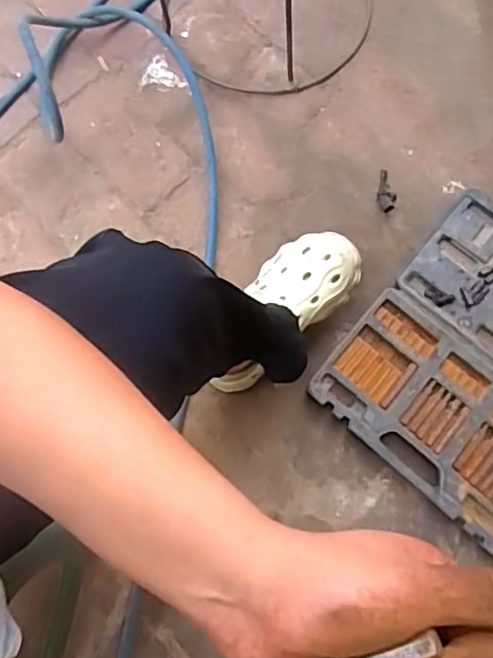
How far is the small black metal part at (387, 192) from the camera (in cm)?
93.1
